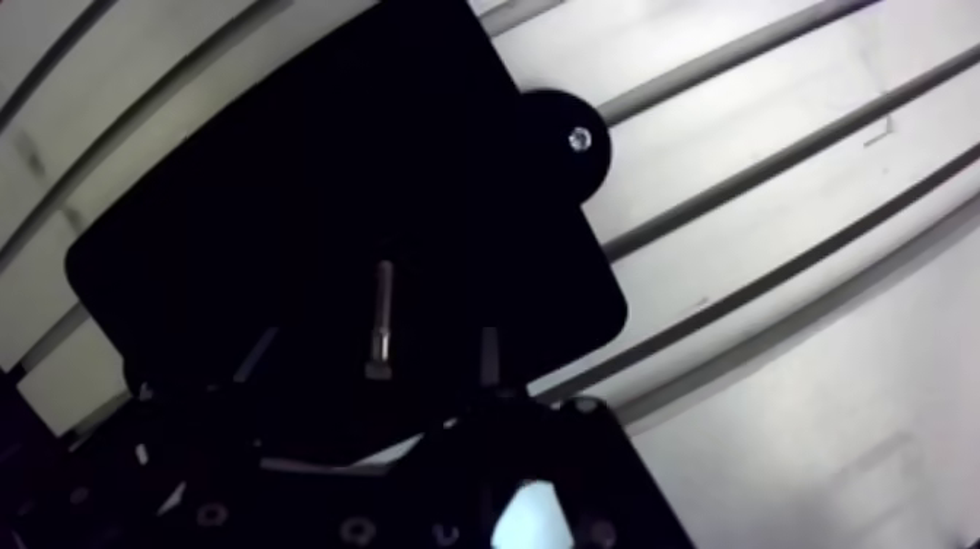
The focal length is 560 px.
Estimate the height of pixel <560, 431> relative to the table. 11 cm
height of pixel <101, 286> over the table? 2 cm
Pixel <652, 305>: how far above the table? 0 cm
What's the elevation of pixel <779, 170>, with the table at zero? 0 cm
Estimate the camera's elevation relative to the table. 20 cm
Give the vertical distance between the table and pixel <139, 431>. 11 cm
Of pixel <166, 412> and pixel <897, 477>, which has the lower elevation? Pixel <897, 477>
